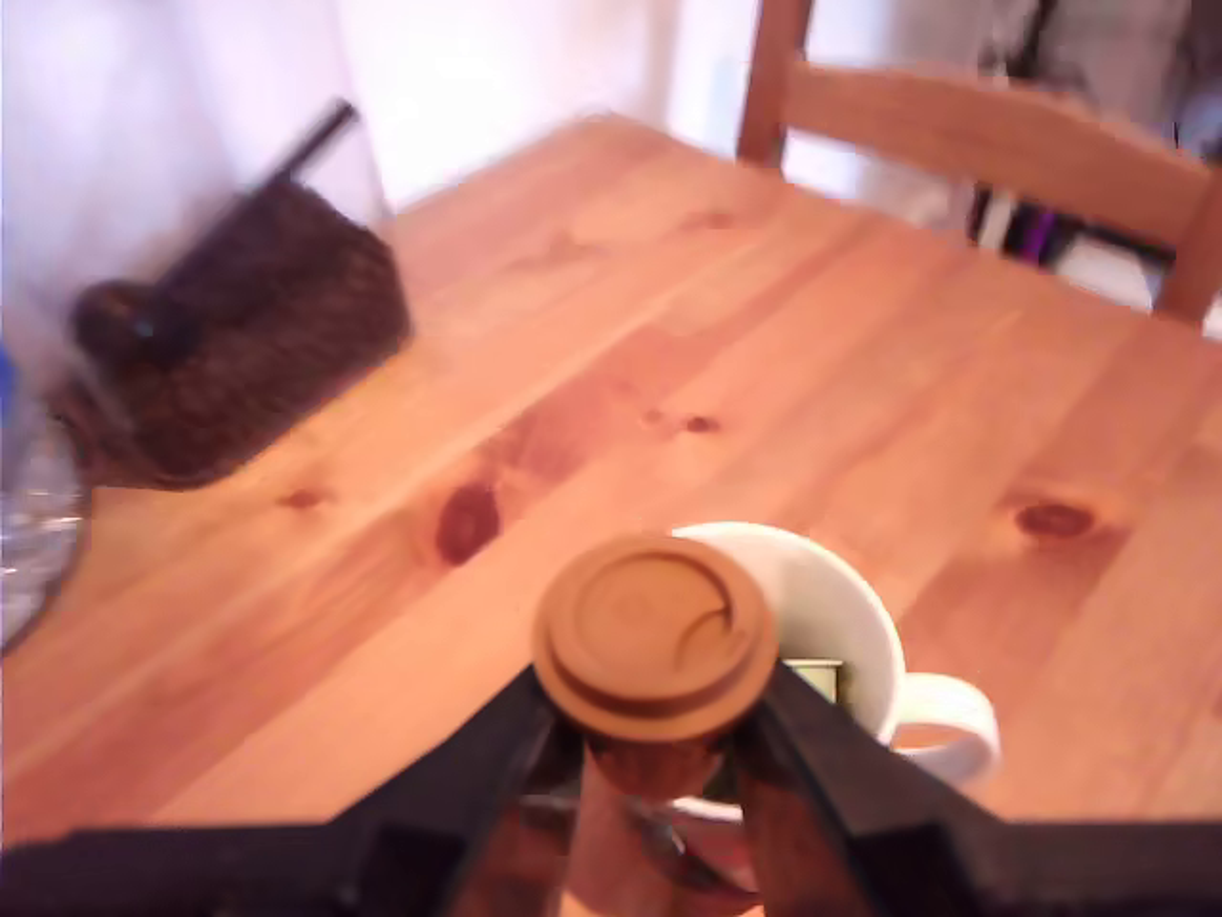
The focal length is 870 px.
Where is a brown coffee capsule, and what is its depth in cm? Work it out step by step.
Pixel: (653, 635)
Edges: (531, 639), (778, 639)
Size in the image = 778 − 531 = 247 px
Real size ≈ 3.1 cm
Distance = focal length × real size ÷ size in the image = 870 × 3.1 ÷ 247 = 10.9 cm
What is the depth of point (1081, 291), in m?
0.439
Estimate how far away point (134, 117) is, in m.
0.373
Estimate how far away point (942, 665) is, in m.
0.298
